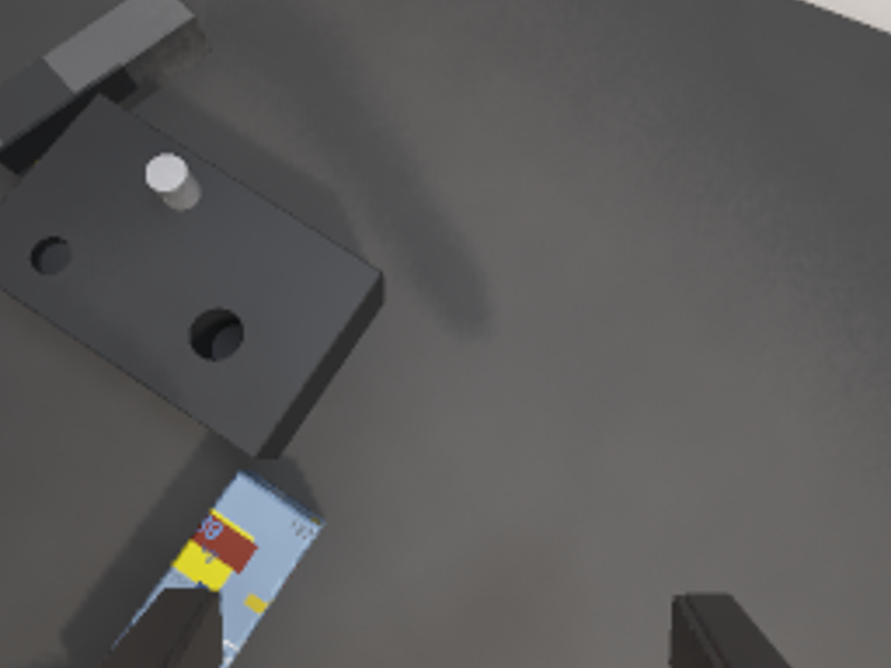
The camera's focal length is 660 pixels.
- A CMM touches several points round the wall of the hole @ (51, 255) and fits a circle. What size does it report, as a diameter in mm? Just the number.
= 9
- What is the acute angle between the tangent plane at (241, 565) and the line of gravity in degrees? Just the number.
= 90
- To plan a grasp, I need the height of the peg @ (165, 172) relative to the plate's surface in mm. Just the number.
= 12
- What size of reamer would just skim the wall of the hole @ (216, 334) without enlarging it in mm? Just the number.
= 13
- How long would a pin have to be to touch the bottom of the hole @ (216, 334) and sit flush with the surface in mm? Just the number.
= 20
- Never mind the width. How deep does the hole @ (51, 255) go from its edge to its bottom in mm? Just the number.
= 4
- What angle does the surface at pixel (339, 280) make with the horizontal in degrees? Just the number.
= 0
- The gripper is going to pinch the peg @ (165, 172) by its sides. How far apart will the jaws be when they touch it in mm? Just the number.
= 9
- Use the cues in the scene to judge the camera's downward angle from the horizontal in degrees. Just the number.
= 78
